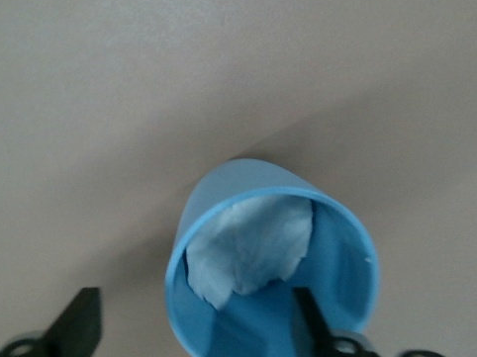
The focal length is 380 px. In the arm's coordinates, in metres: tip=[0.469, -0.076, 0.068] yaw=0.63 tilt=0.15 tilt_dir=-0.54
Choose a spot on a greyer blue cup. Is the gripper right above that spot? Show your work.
Greyer blue cup: pixel (241, 341)
Where the gripper would land: (195, 300)
Gap right in the picture ≈ 0.020 m
Gap up in the picture ≈ -0.021 m
Picture right, in the arm's axes = (cos(yaw), sin(yaw)) = (cos(0.63), sin(0.63)) = (0.808, 0.589)
Picture up, in the arm's axes = (-sin(yaw), cos(yaw)) = (-0.589, 0.808)
Move = gap right × picture right + gap up × picture up = 0.020 × (0.808, 0.589) + (-0.021) × (-0.589, 0.808) = (0.029, -0.005) m
Target = tip + move = (0.469, -0.076) + (0.029, -0.005) = (0.498, -0.081) m
Length of the move = √(0.029² + (-0.005)²) = 0.029 m
Lined up (within 0.02 m)? 0.029 ≥ 0.02, so no
